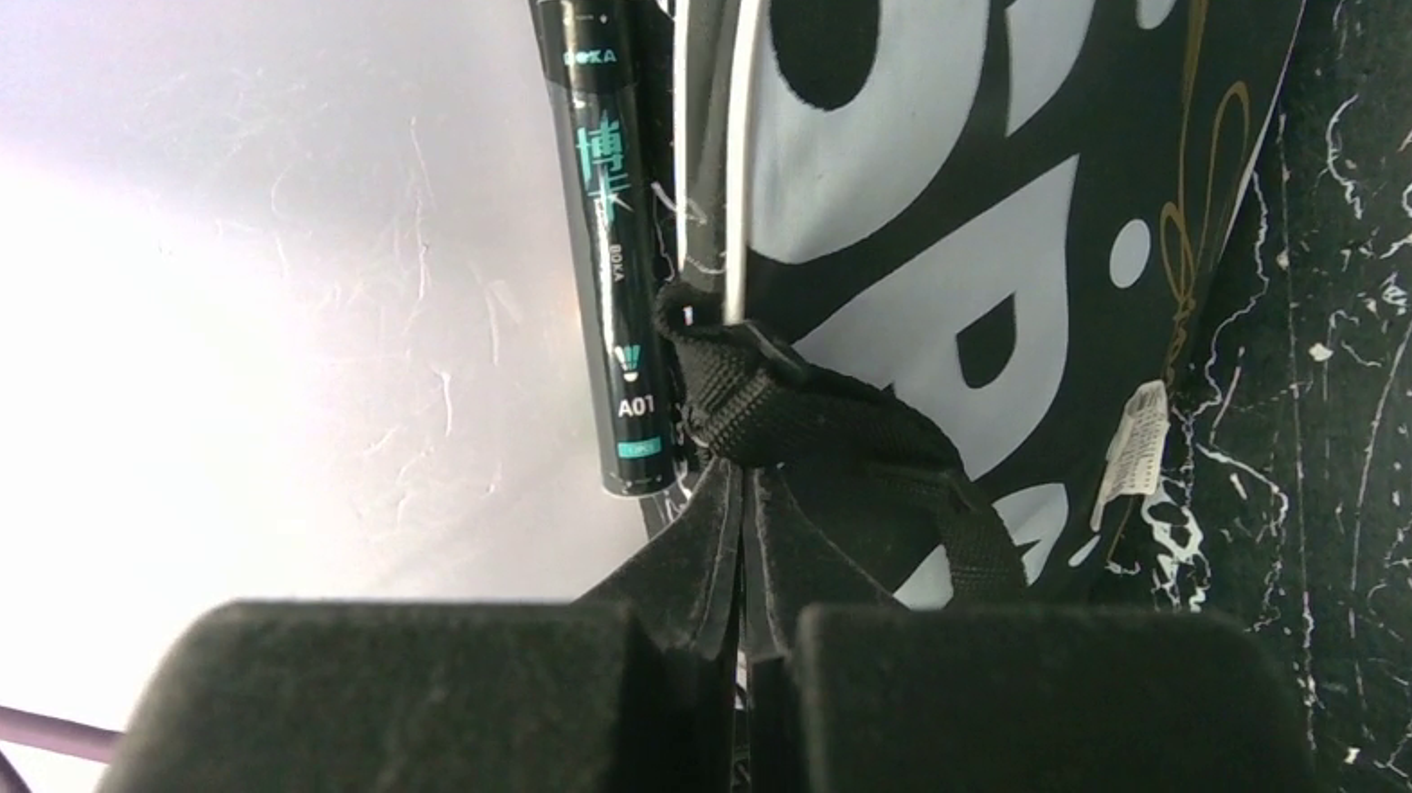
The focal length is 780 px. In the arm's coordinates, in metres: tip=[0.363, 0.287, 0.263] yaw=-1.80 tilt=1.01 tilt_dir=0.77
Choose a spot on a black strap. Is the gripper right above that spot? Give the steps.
Black strap: at (781, 410)
Where the gripper would land: (993, 382)
Offset right in the image: about 0.013 m, ignoring height (the point only appears left of the landing spot because of the viewpoint)
Offset up in the image: about 0.018 m, ignoring height (the point only appears below the landing spot because of the viewpoint)
Image right, in the arm's axes = (cos(yaw), sin(yaw)) = (cos(-1.80), sin(-1.80)) = (-0.227, -0.974)
Image up, in the arm's axes = (-sin(yaw), cos(yaw)) = (0.974, -0.227)
Move = offset right * image right + offset up * image up = 0.013 * (-0.227, -0.974) + 0.018 * (0.974, -0.227) = (0.015, -0.017) m
New position = tip + move = (0.363, 0.287) + (0.015, -0.017) = (0.378, 0.270) m
Length of the move = sqrt(0.015^2 + (-0.017)^2) = 0.023 m
Lined up (within 0.02 m)? 0.023 >= 0.02, so no
